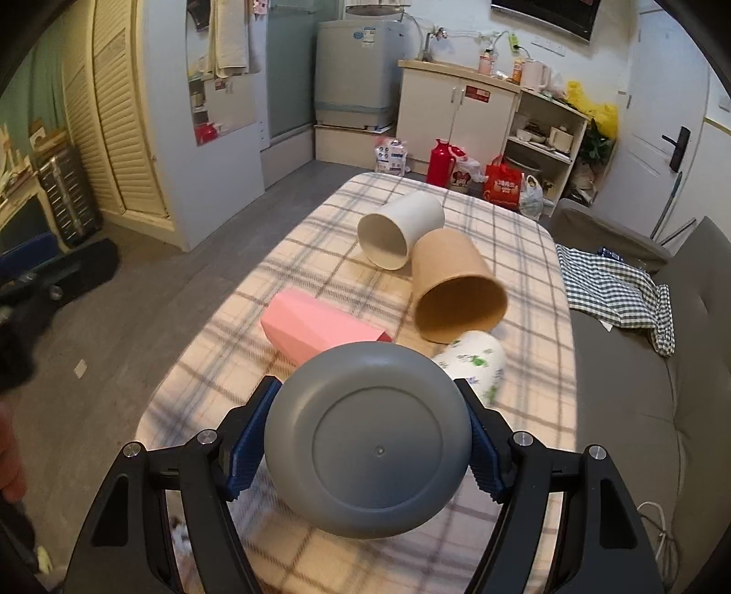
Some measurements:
the white cup at (402, 233)/the grey cup at (368, 441) closer to camera	The grey cup.
closer: the pink cup at (320, 329) or the plaid-covered table at (315, 229)	The pink cup.
point (139, 262) distance from viewpoint	40.8 inches.
the floral cup at (475, 363) camera depth	7.3 inches.
point (605, 357) depth estimate	19.4 inches.
